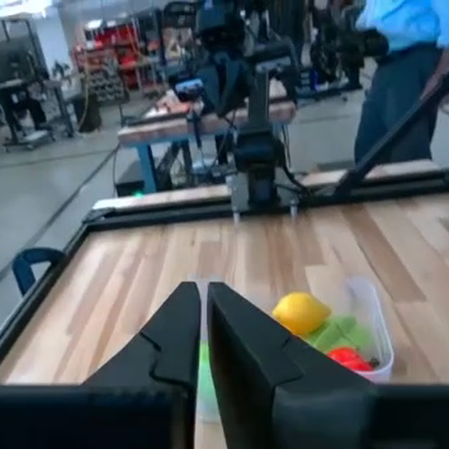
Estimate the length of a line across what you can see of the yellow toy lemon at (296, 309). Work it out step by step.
True size ≈ 4.5 cm
Edges: (283, 298), (318, 327)
Apparent size = √((318 − 283)² + (327 − 298)²) = 45 px
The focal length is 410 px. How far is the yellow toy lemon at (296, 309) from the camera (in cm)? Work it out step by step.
Depth = focal length × true size ÷ apparent size = 410 × 4.5 ÷ 45 = 41.0 cm
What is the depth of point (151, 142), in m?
1.725
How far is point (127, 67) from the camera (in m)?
5.162
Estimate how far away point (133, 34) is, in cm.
504.6
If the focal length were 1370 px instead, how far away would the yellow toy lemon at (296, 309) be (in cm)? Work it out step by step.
Depth = focal length × true size ÷ apparent size = 1370 × 4.5 ÷ 45 = 137.0 cm
